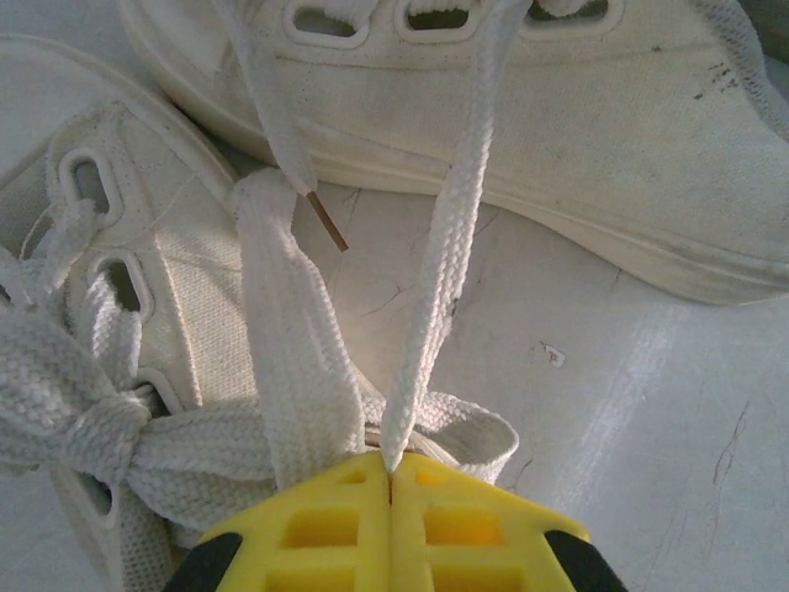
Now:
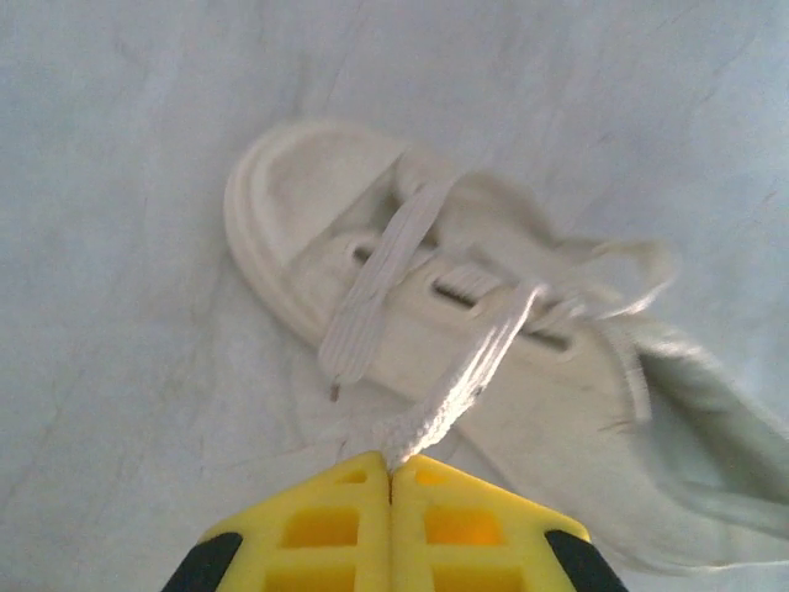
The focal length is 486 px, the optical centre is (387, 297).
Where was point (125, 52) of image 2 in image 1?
out of view
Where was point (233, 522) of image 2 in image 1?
on the gripper
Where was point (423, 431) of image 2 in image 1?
moved
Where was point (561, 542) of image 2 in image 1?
on the gripper
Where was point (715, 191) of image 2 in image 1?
out of view
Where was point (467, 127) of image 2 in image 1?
out of view
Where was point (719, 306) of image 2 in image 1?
out of view
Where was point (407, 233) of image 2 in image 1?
out of view
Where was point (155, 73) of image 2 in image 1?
out of view
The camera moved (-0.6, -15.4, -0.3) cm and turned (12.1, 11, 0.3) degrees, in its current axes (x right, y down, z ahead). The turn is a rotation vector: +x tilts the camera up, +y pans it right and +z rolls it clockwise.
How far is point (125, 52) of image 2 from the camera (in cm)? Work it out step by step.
Match in image 1: out of view, so can't triangulate
Estimated depth ≈ 23.8 cm
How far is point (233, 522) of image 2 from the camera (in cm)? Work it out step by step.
Match in image 1: it moves with the camera, so can't triangulate
Estimated depth ≈ 6.7 cm
